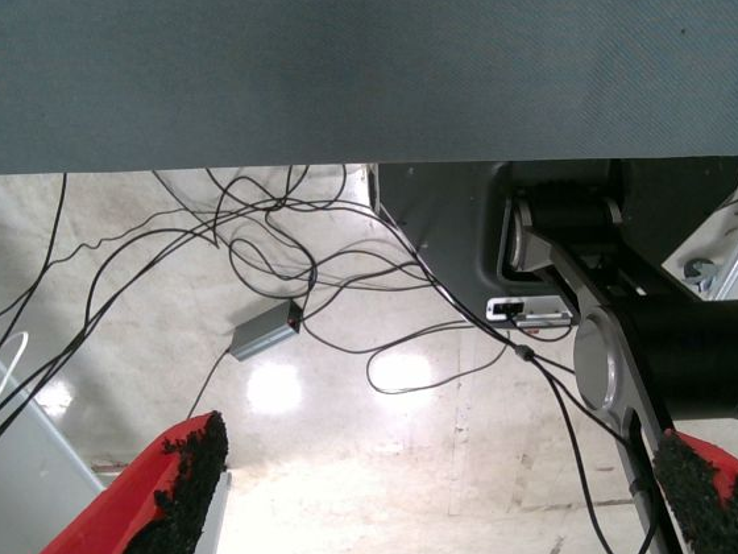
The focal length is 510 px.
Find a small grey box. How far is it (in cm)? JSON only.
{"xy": [265, 333], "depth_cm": 135.5}
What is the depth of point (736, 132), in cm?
18.7
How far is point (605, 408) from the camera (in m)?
0.508
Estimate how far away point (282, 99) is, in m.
0.171
